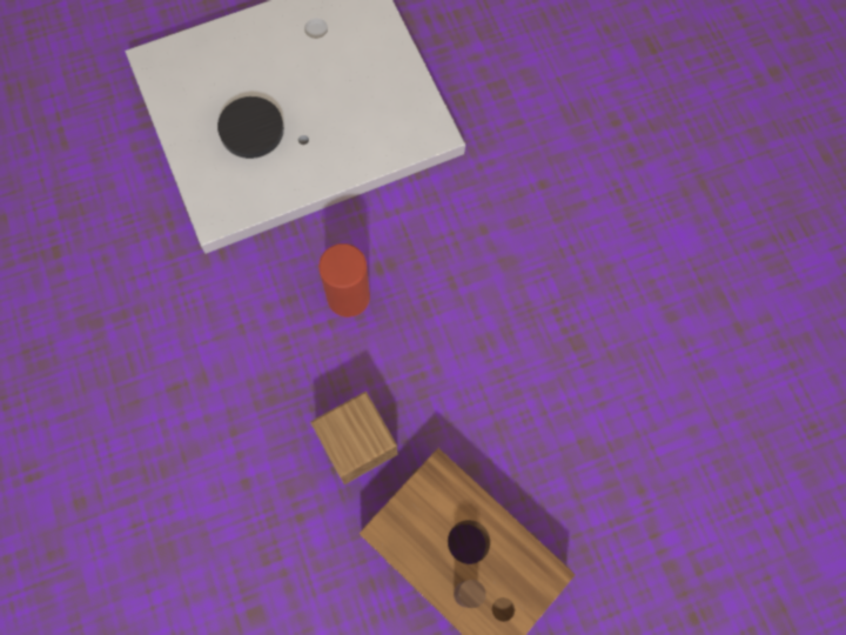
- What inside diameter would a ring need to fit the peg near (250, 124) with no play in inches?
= 1.6
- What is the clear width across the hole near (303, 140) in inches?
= 0.3
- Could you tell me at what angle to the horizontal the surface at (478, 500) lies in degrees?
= 0
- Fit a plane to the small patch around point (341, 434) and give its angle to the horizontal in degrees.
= 0
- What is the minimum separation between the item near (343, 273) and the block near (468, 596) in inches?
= 3.8
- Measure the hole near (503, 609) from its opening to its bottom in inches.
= 0.3
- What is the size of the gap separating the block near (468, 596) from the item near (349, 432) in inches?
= 0.6
